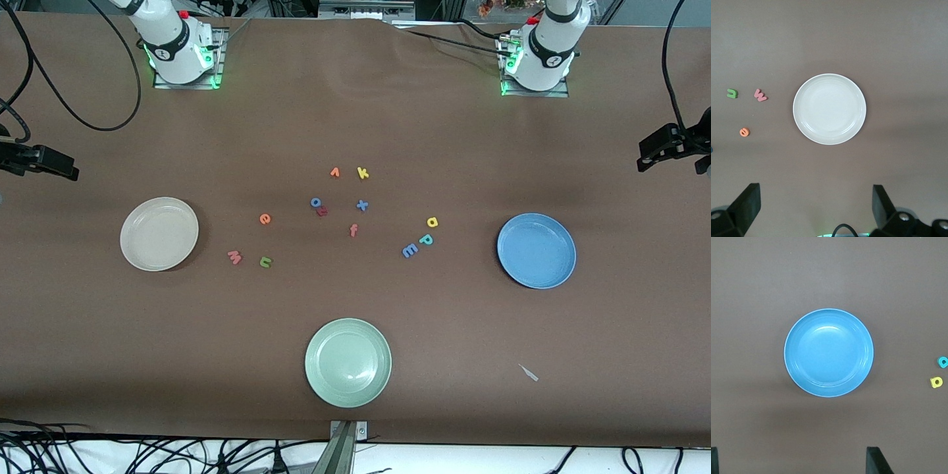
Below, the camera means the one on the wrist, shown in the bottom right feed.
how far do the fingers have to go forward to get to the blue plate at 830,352 roughly 411 millimetres
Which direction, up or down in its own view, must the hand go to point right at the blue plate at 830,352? up
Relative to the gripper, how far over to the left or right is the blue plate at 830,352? right: 57 millimetres
